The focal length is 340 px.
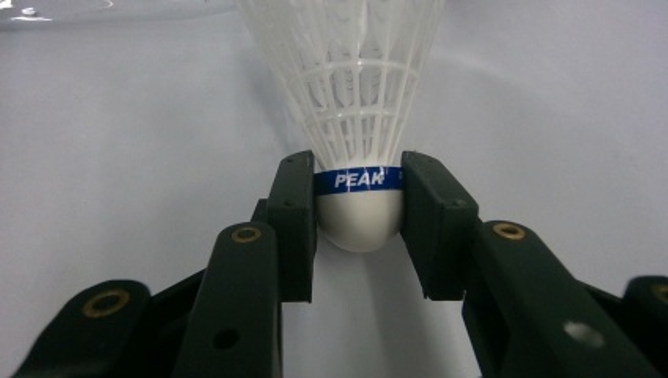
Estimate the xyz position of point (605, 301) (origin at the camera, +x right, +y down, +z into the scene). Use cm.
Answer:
(5.1, 2.1, 6.4)

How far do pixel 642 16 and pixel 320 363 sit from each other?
185 millimetres

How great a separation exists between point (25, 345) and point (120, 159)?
59 mm

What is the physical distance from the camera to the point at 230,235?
70 millimetres

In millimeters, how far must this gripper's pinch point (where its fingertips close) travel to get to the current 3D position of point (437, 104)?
49

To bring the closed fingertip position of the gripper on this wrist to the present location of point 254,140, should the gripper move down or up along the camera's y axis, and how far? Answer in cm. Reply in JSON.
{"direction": "up", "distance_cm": 2.3}

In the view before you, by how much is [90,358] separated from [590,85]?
0.169 meters

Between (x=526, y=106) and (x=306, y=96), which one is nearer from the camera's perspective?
(x=306, y=96)

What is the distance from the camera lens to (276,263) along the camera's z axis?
62mm

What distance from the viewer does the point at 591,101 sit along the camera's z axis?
12.9 centimetres

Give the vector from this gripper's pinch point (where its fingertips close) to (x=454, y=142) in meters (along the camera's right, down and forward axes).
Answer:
(0.034, -0.023, 0.009)

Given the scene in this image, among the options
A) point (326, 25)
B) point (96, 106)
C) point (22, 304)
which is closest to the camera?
point (326, 25)

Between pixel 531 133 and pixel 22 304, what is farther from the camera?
pixel 531 133

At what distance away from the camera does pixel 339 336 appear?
0.100 metres

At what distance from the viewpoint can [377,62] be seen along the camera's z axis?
0.268 ft

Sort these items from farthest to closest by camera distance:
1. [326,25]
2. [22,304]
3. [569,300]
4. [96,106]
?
[96,106], [22,304], [326,25], [569,300]

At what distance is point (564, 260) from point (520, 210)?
0.067ft

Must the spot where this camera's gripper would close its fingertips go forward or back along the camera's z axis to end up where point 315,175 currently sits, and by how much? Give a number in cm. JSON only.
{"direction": "back", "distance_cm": 2.2}

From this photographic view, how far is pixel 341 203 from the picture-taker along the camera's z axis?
0.085m

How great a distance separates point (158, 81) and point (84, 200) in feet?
0.160

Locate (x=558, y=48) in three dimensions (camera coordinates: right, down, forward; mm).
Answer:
(90, -56, 136)

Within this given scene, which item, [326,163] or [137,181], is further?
[137,181]

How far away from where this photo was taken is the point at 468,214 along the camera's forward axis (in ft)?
0.234

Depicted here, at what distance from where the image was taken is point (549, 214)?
11.4 centimetres

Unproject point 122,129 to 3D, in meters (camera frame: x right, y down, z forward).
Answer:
(-0.073, -0.020, 0.118)

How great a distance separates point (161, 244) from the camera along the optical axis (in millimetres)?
106

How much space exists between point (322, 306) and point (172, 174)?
0.214ft
